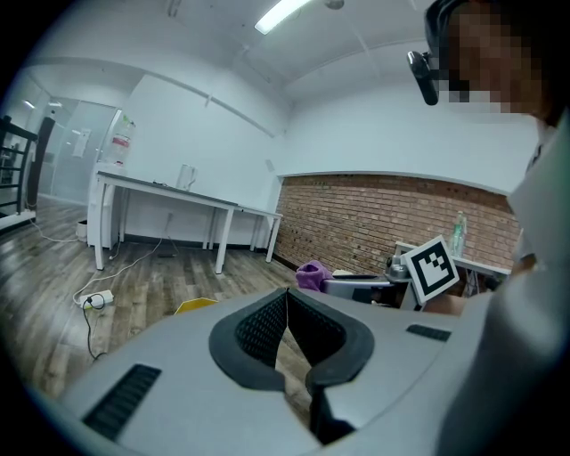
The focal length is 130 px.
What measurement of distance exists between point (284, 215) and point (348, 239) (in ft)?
3.65

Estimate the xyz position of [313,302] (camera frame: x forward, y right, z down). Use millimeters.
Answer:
(83, 20, 53)

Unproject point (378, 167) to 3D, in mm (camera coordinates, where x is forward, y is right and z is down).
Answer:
(1192, 994, -604)

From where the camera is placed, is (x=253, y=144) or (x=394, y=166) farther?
(x=253, y=144)

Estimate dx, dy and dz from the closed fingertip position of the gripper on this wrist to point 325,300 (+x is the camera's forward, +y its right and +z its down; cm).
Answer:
(-2.6, 2.0, -0.1)

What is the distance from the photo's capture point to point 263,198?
2.25m

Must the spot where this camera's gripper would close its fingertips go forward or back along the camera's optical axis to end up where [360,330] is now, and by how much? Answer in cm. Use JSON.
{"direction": "back", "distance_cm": 6.1}

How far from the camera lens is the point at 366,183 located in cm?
136.9

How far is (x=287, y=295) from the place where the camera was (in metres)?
0.10

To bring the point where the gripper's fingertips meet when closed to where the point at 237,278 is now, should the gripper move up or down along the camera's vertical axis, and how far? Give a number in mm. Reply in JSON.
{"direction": "down", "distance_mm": 503}

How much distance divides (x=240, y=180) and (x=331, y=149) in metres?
1.39

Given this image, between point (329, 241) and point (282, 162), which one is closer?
point (329, 241)

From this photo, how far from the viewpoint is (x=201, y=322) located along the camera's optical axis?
0.05 m

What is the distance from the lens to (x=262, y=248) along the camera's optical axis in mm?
2384

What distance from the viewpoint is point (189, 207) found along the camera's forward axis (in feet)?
5.05

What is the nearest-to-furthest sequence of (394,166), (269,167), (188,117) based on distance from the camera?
(394,166) < (188,117) < (269,167)

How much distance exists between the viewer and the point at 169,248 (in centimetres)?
134.4

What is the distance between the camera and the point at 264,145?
2.09 metres

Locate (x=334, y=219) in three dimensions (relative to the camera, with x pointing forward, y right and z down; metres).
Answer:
(1.601, 0.609, -0.064)

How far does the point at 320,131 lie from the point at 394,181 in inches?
51.66

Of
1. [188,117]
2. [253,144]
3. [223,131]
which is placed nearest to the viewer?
[188,117]

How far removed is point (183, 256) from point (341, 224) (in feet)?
6.25

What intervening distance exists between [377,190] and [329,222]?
2.196 feet

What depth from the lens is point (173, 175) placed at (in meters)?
1.30

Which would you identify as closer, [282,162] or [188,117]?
[188,117]

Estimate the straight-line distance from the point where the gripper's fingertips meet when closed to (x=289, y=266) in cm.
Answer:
195.5

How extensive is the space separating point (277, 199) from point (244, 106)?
1.68 metres
